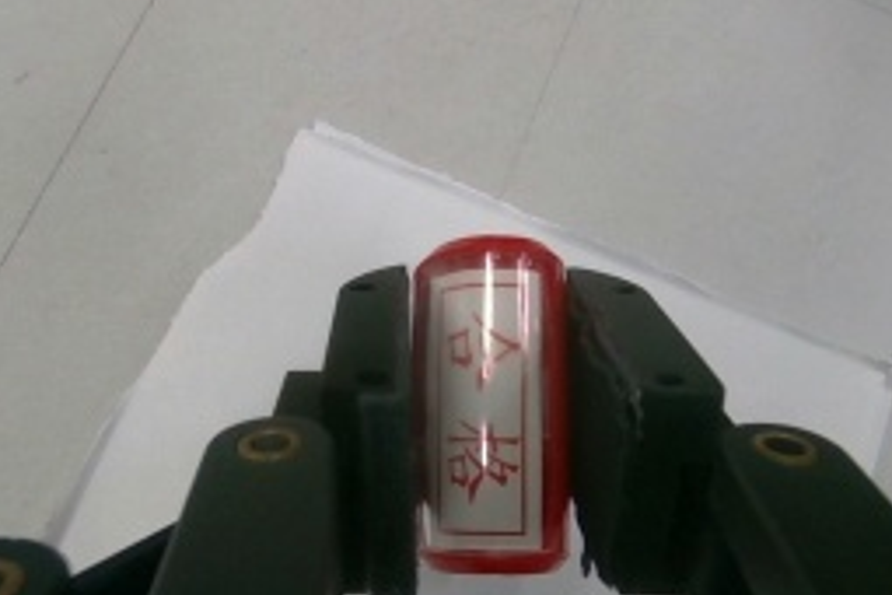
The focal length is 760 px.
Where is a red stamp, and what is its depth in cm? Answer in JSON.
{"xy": [491, 407], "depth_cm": 9.7}
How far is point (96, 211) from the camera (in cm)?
16.2
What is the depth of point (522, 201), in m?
0.173
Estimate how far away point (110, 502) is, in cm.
15.0
